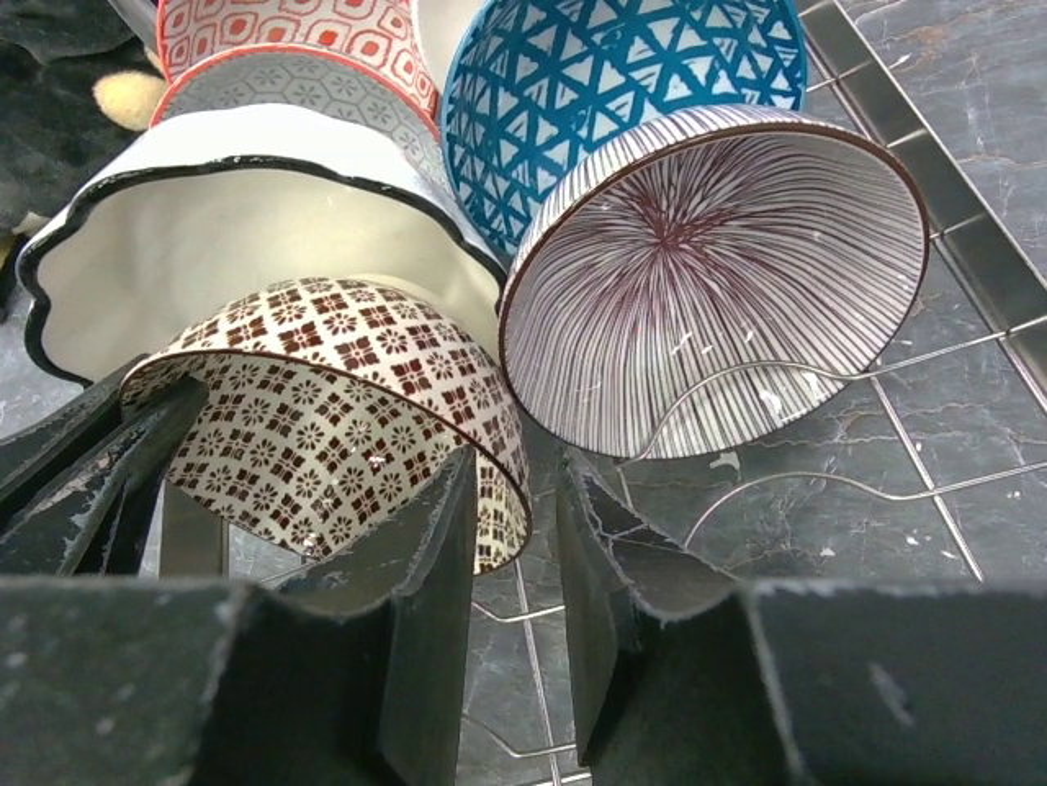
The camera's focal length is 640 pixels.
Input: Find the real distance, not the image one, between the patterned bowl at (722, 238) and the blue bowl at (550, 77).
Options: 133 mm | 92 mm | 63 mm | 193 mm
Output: 92 mm
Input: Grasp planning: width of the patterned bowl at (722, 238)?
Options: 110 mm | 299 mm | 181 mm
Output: 110 mm
